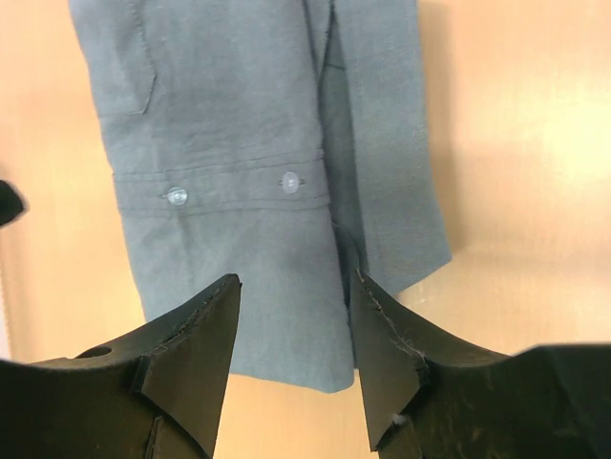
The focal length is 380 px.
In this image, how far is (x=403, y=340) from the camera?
0.081 metres

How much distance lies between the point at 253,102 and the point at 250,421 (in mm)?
243

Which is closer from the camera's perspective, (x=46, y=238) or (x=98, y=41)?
(x=98, y=41)

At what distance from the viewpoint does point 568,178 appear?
176 millimetres

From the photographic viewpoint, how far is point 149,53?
0.691 ft

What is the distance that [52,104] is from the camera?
0.362 m

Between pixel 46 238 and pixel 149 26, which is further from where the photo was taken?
pixel 46 238

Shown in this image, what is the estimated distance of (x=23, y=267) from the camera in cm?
44.1

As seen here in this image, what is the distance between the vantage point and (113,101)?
0.748 ft

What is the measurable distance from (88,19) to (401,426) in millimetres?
259

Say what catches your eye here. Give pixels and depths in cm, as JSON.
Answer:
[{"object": "stitched pocket", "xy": [124, 57], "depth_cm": 21.3}]

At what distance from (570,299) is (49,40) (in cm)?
45.8

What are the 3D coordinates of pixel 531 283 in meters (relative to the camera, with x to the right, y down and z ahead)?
(0.114, 0.026, 0.191)

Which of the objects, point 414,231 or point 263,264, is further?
point 263,264

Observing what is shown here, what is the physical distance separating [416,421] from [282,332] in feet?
0.593

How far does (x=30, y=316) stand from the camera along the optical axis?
45.0 cm

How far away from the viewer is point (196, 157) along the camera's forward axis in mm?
226

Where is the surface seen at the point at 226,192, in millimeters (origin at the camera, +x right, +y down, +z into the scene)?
(-49, -24, 228)
